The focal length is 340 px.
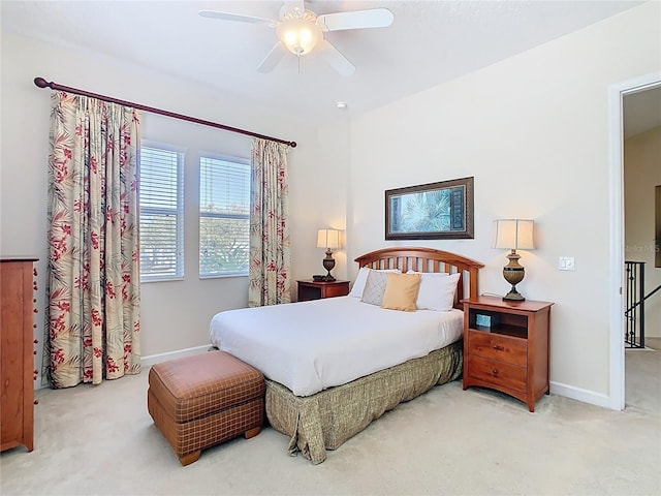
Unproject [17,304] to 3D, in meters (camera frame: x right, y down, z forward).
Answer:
(-1.85, 0.33, 2.03)

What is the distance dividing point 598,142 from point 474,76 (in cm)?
135

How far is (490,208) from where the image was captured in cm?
343

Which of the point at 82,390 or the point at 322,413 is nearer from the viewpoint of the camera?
the point at 322,413

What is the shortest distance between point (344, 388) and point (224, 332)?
110 centimetres

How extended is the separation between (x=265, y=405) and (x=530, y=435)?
175cm

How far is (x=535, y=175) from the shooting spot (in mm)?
3096

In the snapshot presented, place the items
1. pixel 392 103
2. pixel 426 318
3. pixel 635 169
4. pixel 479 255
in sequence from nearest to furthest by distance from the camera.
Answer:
1. pixel 426 318
2. pixel 479 255
3. pixel 392 103
4. pixel 635 169

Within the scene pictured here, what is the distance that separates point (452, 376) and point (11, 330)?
3301 millimetres

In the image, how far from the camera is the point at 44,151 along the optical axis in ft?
9.94

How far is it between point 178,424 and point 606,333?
3.14 meters

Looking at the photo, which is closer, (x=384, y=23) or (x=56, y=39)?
(x=384, y=23)

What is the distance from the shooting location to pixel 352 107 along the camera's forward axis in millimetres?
4477

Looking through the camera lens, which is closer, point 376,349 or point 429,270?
point 376,349

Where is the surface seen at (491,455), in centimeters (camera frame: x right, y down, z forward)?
(95, 123, 205)

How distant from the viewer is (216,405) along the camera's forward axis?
6.77ft

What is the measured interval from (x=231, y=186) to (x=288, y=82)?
1.40 m

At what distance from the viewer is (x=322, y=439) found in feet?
6.65

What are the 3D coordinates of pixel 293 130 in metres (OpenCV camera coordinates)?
(-0.51, -1.64, 4.83)

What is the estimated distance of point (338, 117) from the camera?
483 centimetres

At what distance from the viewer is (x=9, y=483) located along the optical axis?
1779 mm

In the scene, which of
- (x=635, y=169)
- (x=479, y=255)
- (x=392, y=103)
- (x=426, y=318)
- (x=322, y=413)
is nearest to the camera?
(x=322, y=413)

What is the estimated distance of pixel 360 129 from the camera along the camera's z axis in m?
4.73
